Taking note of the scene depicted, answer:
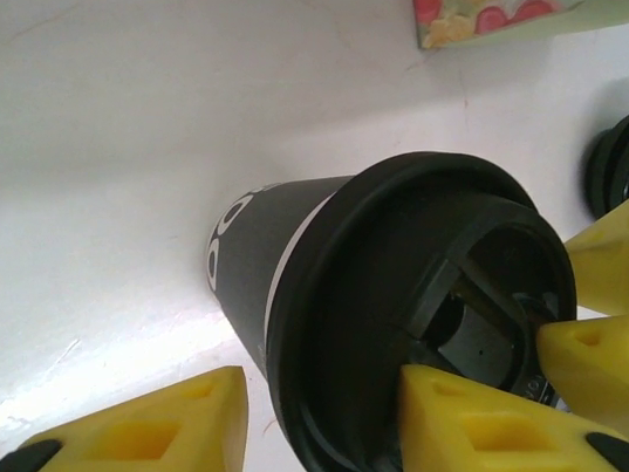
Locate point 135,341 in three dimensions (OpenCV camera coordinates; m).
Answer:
(-0.072, 0.042, 0.186)

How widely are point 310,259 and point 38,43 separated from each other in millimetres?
134

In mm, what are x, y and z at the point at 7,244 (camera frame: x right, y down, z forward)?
(-108, 3, 160)

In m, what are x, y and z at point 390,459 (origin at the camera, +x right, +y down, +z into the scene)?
(0.014, 0.042, 0.088)

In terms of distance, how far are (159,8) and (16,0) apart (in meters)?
0.05

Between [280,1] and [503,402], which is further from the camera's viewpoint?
[280,1]

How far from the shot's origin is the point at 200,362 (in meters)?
0.20

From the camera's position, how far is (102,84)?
6.53 inches

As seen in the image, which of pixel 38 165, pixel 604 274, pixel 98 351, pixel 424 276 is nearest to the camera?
pixel 424 276

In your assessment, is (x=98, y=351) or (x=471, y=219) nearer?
(x=471, y=219)

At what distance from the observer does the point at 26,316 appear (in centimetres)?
16.6

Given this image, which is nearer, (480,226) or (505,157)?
(480,226)

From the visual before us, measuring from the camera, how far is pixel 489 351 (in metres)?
0.10

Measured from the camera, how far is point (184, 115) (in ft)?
0.59

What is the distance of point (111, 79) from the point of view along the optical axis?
16.7cm

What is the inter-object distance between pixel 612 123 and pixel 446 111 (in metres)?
0.15

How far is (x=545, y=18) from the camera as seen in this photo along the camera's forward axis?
0.564 ft

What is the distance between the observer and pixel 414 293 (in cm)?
8.5

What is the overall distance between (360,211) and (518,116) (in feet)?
0.72

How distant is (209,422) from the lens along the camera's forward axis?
0.07 m

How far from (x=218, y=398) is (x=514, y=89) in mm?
258

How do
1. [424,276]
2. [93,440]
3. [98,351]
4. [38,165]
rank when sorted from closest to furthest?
[93,440]
[424,276]
[38,165]
[98,351]
